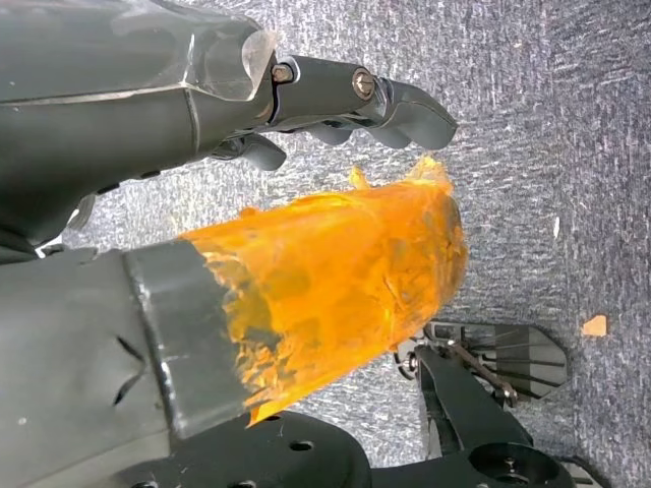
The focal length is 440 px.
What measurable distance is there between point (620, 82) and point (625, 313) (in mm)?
281

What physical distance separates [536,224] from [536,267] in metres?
0.06

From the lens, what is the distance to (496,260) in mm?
611

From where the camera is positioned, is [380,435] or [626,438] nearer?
[626,438]

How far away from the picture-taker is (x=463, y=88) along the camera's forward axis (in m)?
0.63

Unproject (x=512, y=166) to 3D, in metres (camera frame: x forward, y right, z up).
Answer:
(0.594, 0.256, 0.107)

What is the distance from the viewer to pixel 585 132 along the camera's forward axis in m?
0.54

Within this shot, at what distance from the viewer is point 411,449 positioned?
0.71 metres

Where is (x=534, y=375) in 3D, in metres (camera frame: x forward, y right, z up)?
(0.574, 0.279, -0.176)

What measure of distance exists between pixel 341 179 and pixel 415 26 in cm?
26.2

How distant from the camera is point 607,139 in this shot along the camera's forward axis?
0.53 meters

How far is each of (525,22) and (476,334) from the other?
0.43m

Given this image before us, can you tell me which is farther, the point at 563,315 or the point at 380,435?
the point at 380,435

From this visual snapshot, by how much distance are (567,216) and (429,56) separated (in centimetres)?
30.7

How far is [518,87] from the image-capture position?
586 mm

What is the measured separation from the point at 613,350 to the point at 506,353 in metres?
0.13

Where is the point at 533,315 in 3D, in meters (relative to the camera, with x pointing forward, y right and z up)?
(0.584, 0.282, -0.097)

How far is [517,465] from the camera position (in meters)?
0.26

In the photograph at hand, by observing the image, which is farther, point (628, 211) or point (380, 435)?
point (380, 435)

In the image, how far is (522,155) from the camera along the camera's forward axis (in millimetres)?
585

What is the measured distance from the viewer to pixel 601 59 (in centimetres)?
52.9
